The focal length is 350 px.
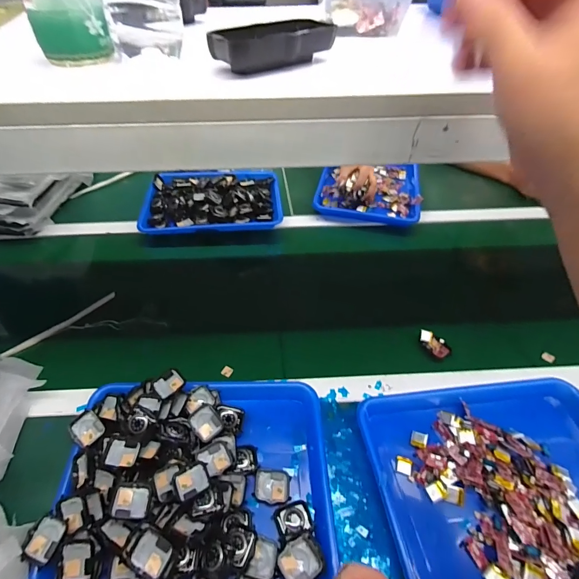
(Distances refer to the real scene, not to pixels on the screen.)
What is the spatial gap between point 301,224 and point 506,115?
0.62 metres

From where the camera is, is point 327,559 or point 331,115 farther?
point 327,559

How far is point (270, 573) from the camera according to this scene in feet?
1.26

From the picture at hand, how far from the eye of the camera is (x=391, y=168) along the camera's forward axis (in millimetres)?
977

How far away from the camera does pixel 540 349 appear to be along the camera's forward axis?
626mm

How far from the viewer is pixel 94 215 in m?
0.89

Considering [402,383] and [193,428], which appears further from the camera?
[402,383]

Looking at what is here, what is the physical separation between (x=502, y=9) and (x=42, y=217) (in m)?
0.89

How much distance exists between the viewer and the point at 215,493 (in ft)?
1.36

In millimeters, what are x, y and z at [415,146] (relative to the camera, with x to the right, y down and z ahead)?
(102, -118, 296)

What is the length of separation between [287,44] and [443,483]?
51.3 centimetres

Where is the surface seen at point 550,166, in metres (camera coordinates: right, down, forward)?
(0.142, -0.068, 0.205)

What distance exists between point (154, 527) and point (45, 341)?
38.0 cm

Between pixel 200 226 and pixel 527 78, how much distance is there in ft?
2.14

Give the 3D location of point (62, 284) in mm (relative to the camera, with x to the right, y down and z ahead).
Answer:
(-631, -15, 915)

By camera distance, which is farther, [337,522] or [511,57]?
[337,522]

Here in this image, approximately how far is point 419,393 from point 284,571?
0.30m

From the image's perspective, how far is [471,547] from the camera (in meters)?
0.43

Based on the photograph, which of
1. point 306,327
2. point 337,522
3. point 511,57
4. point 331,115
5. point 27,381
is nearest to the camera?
point 511,57

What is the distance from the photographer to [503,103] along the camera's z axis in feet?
0.66

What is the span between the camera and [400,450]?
1.619 ft

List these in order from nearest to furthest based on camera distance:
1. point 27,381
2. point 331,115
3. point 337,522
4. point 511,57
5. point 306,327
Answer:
point 511,57
point 331,115
point 337,522
point 27,381
point 306,327

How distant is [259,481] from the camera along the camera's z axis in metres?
0.45
